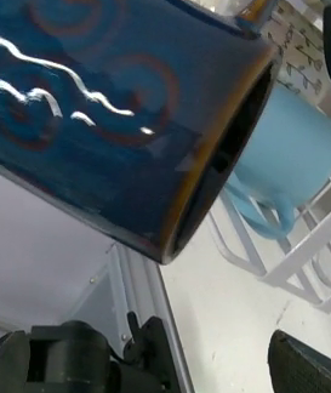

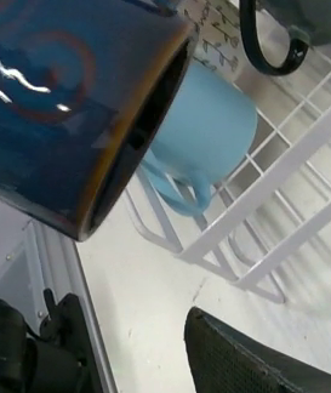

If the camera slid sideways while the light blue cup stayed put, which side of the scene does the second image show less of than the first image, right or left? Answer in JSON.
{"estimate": "left"}
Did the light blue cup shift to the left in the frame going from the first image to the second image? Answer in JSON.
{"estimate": "yes"}
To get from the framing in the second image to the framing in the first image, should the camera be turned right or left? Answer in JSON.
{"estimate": "left"}
